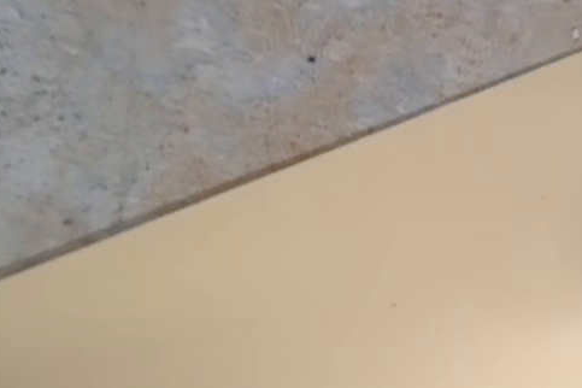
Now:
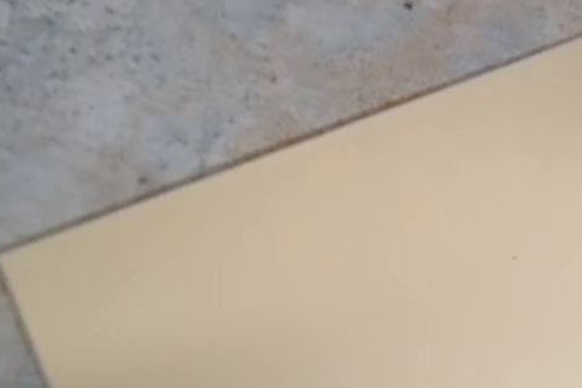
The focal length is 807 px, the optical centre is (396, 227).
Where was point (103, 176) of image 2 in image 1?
[30, 220]
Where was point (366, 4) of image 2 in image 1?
[271, 59]
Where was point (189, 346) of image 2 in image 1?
[109, 364]
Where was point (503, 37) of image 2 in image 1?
[402, 82]
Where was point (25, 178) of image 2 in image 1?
out of view
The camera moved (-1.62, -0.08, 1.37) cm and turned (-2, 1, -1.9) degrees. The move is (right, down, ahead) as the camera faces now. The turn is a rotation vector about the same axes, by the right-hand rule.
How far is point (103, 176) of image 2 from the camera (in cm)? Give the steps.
Same point in image 1: (30, 220)
Lens distortion: small
With the camera's turn undone = (30, 220) rotated by (2, -1, 1.9) degrees = (13, 179)
Disparity in x = 13 - 103 = -90 px
Pixels from centre = 13 - 396 = -383 px
Depth = (focal length × move right - pixels from centre × move ahead) / disparity = (807 × (-1.62) - (-383) × 1.37) / (-90) = (-1307.34 - (-524.71)) / (-90) = -782.63 / (-90) = 8.7 cm
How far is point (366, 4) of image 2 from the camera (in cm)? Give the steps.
Same point in image 1: (271, 59)
Lens distortion: small, but non-square pixels can throw off triangulation
Depth by eye ≈ 10.7 cm
